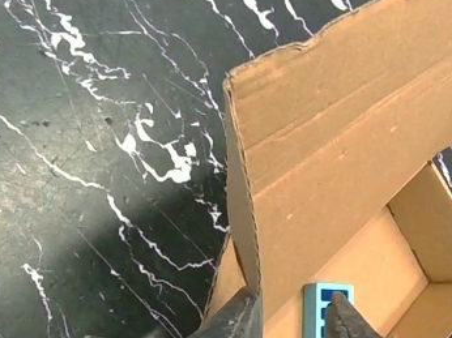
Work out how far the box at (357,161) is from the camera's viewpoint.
About 22.0 centimetres.

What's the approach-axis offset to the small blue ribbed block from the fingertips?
About 9.0 centimetres.

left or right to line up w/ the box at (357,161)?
Right.

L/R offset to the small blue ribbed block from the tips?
1.2 centimetres right.

